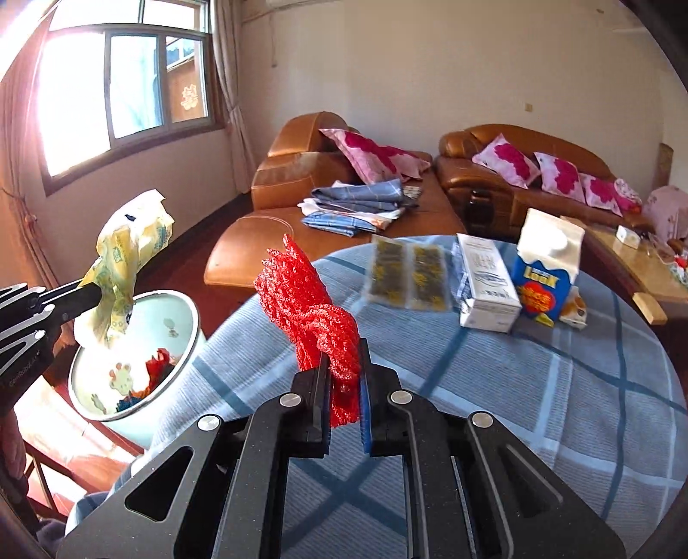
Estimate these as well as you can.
farther one between pixel (557, 262) and the blue checked tablecloth @ (516, 409):
Pixel (557, 262).
depth reading for the white box @ (486, 284):
23.4 centimeters.
closest between pixel (511, 128) and the blue milk carton @ (546, 271):
The blue milk carton @ (546, 271).
the bag @ (125, 258) distance from lens:
12.0 centimeters.
d(the blue milk carton @ (546, 271), pixel (386, 194)):
85.0 centimeters.
farther object (pixel (239, 97) | pixel (386, 194)):
Pixel (239, 97).
straight-line distance pixel (213, 161) to the blue checked tablecloth @ (516, 409):
259.5 centimeters.
